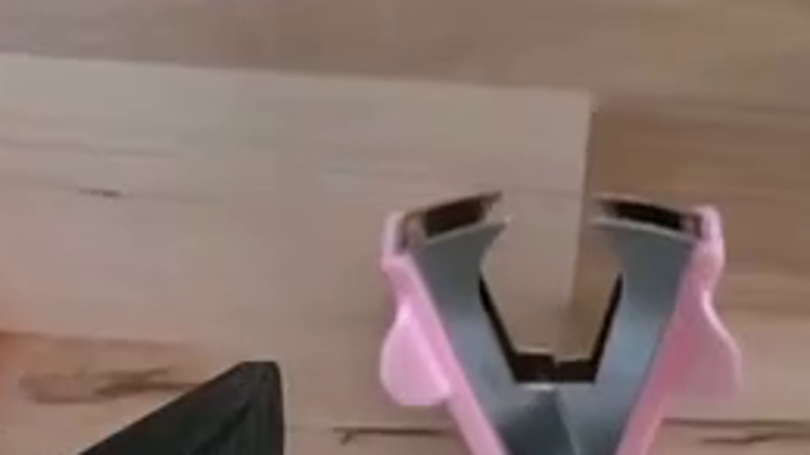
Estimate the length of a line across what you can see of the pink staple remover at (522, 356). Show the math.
Actual size ≈ 5.0 cm
Edge pixels: (381, 356), (739, 356)
Size in pixels = 739 - 381 = 358 px
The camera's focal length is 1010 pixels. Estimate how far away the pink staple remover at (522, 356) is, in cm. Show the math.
Distance from the camera = focal length · actual size / size in pixels = 1010 · 5.0 / 358 = 14.1 cm
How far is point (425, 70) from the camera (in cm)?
14.0
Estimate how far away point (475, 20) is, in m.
0.137
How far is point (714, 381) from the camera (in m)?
0.144
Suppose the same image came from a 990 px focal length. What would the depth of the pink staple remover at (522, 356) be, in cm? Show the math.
Distance from the camera = focal length · actual size / size in pixels = 990 · 5.0 / 358 = 13.8 cm
